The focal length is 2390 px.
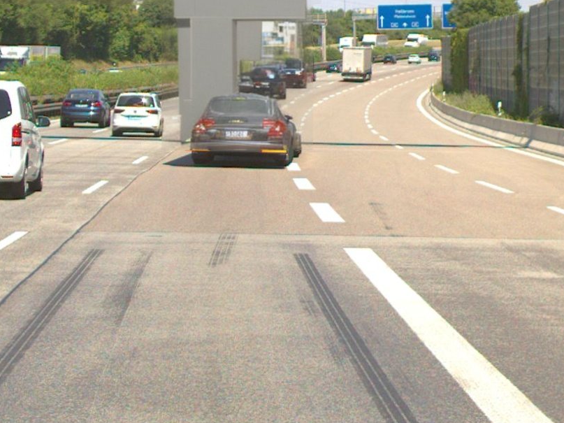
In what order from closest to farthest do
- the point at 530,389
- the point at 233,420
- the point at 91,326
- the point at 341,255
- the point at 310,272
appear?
the point at 233,420, the point at 530,389, the point at 91,326, the point at 310,272, the point at 341,255

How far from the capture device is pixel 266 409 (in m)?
12.3

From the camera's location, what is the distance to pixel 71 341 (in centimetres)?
1570

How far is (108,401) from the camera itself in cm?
1251

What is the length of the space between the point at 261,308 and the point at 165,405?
6.04m

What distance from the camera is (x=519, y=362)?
48.4 feet

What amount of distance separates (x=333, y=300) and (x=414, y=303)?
2.14 ft

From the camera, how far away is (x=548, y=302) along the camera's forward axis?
63.8 feet

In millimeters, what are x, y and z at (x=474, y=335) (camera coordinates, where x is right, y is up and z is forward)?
(1321, -847, 16486)

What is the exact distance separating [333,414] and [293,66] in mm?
43201

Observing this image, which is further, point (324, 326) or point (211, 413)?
point (324, 326)

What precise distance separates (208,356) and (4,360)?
127 cm

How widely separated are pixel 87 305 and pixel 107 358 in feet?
12.0

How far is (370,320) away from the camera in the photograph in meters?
17.4

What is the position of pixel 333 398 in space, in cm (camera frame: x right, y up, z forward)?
(27, -99, 1277)

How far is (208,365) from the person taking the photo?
14240 millimetres

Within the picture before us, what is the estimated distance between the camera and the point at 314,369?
559 inches

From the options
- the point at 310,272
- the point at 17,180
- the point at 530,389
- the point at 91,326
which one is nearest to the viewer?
the point at 530,389

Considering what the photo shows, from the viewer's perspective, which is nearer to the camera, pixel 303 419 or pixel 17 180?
pixel 303 419

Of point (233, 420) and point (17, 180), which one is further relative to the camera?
point (17, 180)

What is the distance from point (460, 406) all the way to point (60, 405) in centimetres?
207

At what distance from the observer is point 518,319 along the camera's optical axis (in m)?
17.7

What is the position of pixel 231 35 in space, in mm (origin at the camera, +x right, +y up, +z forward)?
(-1165, 4028, 55136)
